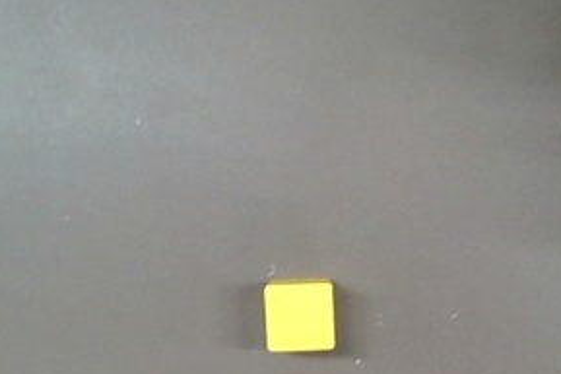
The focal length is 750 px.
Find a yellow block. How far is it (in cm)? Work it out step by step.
Pixel: (297, 303)
Edge pixels: (299, 280), (299, 351)
Apparent size = 351 − 280 = 71 px
Physical size ≈ 5.3 cm
Depth = focal length × physical size / apparent size = 750 × 5.3 / 71 = 56.0 cm
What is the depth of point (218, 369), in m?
0.608
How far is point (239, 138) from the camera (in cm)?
58.9
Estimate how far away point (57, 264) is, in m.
0.606
